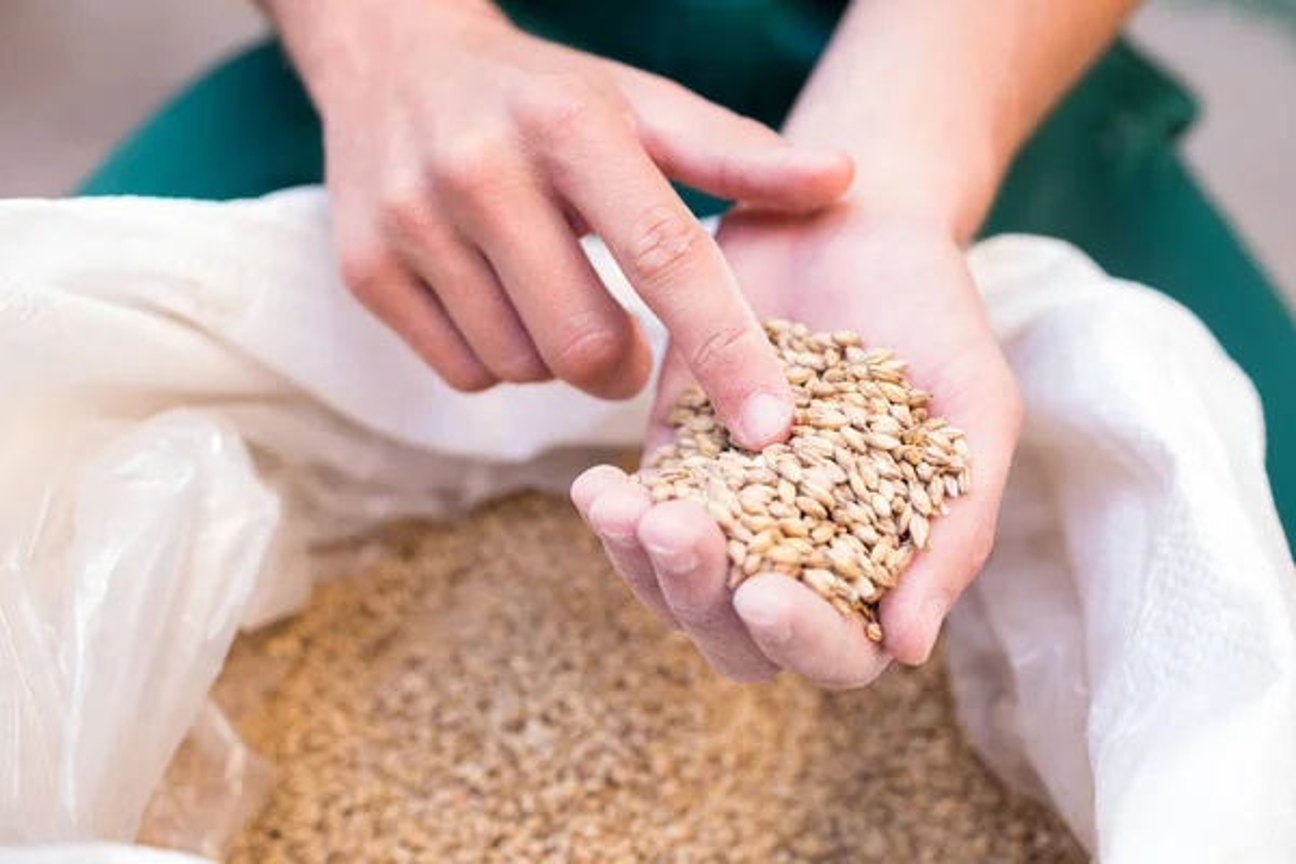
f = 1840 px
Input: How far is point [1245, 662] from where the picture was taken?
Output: ~0.443 m
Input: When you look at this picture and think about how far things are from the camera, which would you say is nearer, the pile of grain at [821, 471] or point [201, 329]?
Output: the pile of grain at [821, 471]
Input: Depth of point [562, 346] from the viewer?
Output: ~0.494 m
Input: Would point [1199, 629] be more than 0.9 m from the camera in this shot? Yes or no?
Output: no
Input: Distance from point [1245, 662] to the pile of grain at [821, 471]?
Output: ~0.112 m
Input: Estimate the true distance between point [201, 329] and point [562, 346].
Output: ~0.119 m
